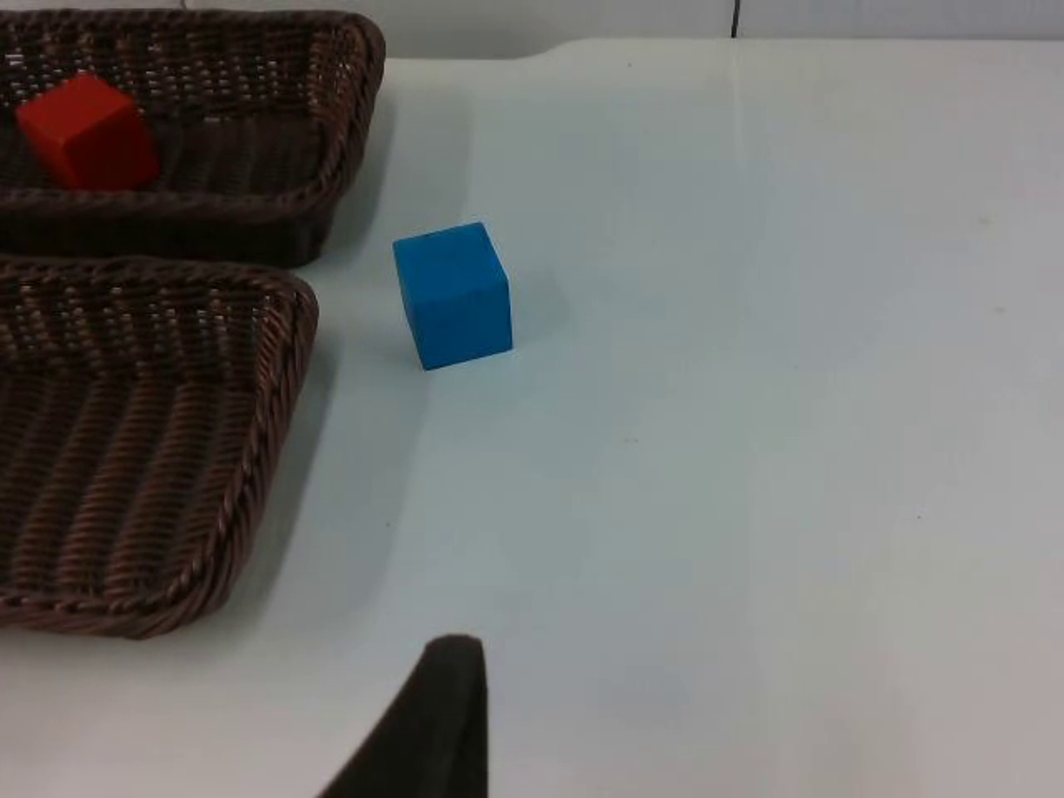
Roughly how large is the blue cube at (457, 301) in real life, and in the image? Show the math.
Actual span: about 6.6 cm
Opposite edges: (440, 231), (471, 357)
Span in pixels = sqrt((471 - 440)^2 + (357 - 231)^2) = 130 px
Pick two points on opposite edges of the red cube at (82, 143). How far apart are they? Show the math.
Actual span: about 6.0 cm
Opposite edges: (45, 162), (141, 114)
Span in pixels = sqrt((141 - 45)^2 + (162 - 114)^2) = 107 px
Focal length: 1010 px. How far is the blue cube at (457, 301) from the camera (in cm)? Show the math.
Distance from the camera = focal length * actual span / span in pixels = 1010 * 6.6 / 130 = 51.3 cm
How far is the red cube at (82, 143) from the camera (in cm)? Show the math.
Distance from the camera = focal length * actual span / span in pixels = 1010 * 6.0 / 107 = 56.6 cm
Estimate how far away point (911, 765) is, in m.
0.385
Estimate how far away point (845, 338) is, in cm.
52.8
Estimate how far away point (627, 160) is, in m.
0.633
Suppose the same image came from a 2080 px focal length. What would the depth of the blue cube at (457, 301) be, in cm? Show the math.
Distance from the camera = focal length * actual span / span in pixels = 2080 * 6.6 / 130 = 105.6 cm
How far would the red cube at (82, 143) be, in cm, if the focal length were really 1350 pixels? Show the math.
Distance from the camera = focal length * actual span / span in pixels = 1350 * 6.0 / 107 = 75.7 cm
